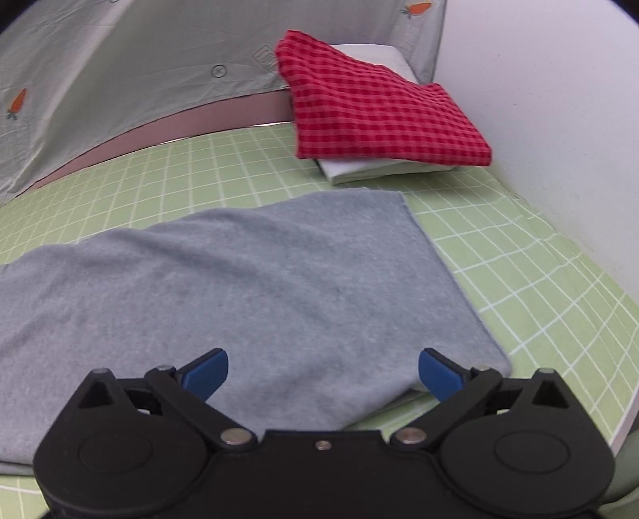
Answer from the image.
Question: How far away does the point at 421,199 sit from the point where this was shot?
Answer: approximately 0.351 metres

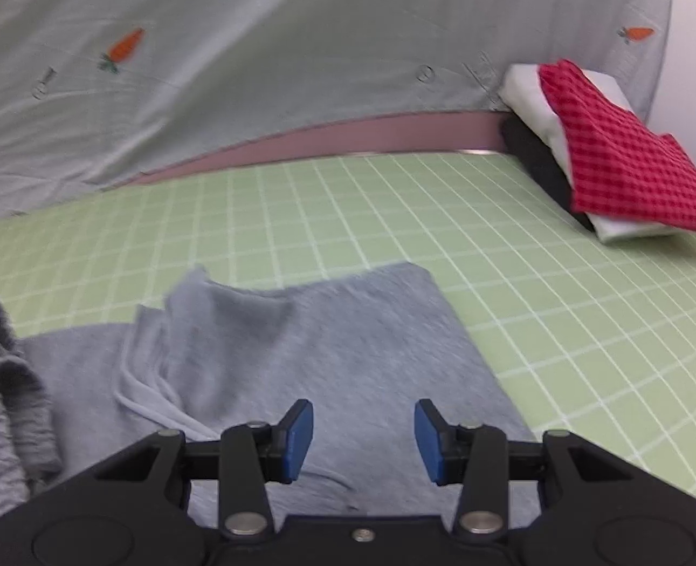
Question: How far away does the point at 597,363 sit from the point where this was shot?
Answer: approximately 0.258 metres

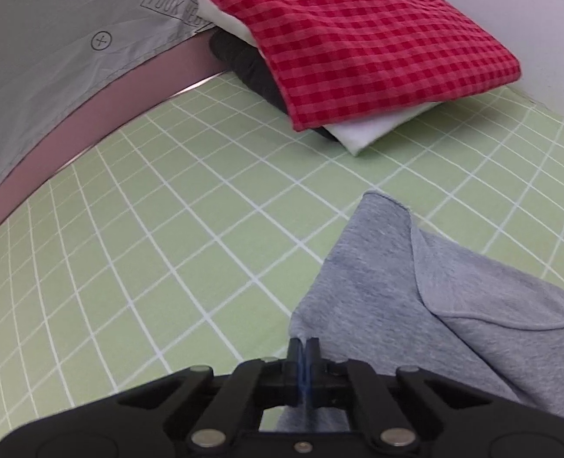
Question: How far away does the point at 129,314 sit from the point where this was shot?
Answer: approximately 0.193 metres

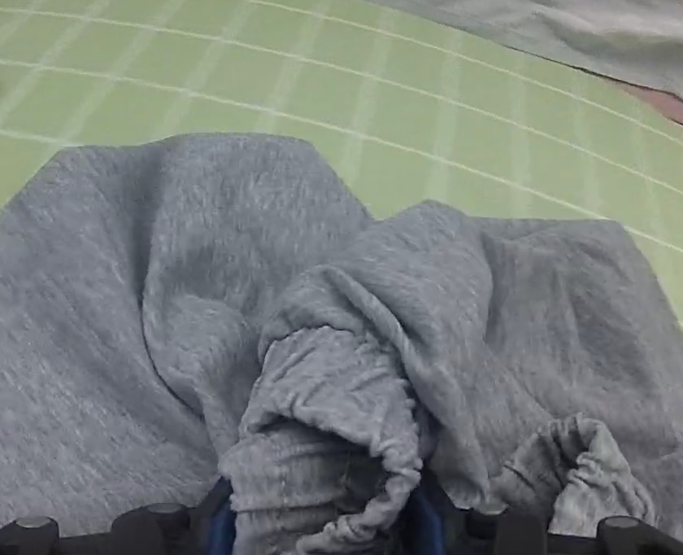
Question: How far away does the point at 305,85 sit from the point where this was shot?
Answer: approximately 0.265 metres

